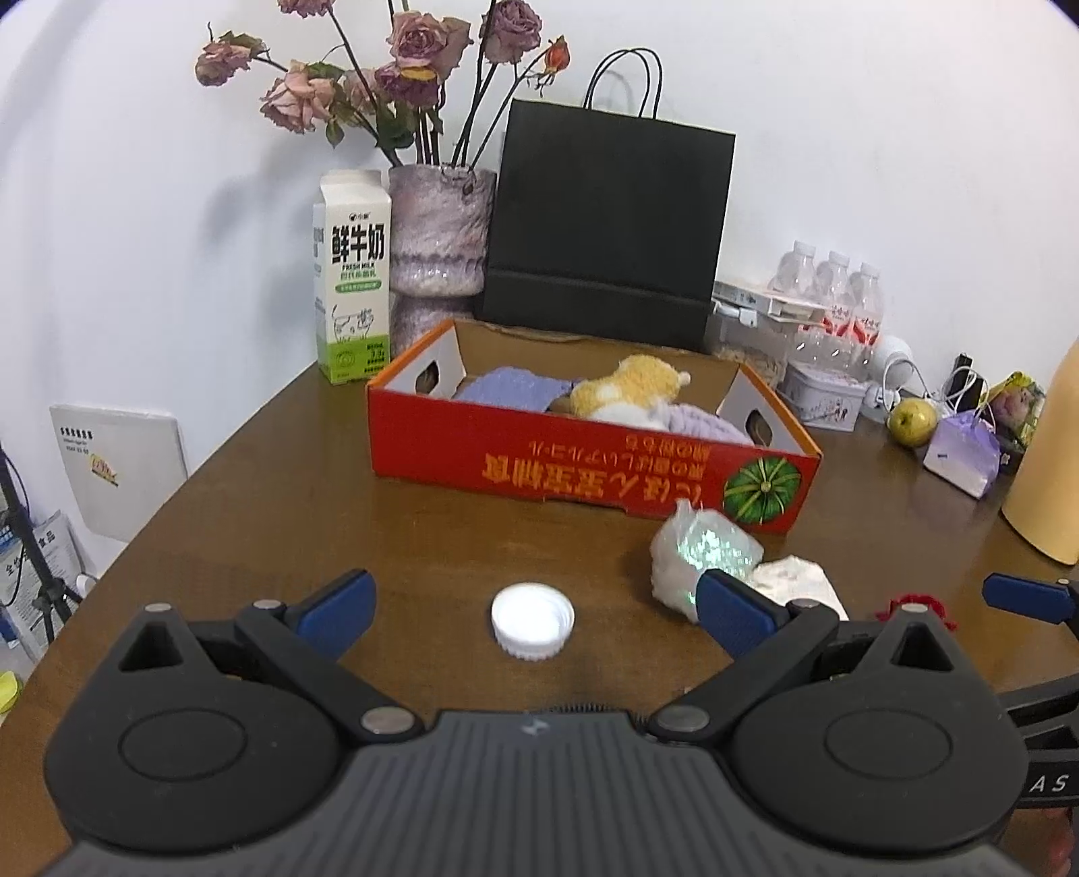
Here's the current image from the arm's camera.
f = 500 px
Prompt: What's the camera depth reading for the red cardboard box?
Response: 33.7 centimetres.

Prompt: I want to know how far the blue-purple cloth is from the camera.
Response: 44.7 centimetres.

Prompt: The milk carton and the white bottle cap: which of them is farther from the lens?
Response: The milk carton.

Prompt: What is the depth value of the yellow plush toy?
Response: 40.8 centimetres.

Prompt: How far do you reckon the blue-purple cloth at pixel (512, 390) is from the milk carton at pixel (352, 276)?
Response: 21.1 centimetres.

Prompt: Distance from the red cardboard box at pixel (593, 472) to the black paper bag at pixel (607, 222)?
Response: 30.5 centimetres.

